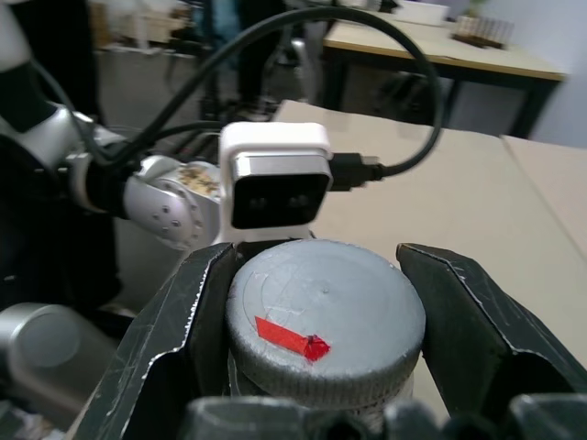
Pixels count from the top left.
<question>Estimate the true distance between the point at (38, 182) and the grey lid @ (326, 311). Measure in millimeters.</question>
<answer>274 mm</answer>
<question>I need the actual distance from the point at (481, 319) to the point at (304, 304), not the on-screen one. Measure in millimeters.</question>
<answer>35 mm</answer>
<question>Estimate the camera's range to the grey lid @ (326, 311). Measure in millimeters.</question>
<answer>79 mm</answer>
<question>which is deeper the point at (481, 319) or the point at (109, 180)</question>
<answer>The point at (109, 180)</answer>
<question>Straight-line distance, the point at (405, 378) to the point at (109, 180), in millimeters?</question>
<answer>245 mm</answer>
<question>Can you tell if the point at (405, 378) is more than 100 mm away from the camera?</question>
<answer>No</answer>
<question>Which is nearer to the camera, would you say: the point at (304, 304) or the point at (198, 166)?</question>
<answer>The point at (304, 304)</answer>
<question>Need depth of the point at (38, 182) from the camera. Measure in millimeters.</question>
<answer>266 mm</answer>
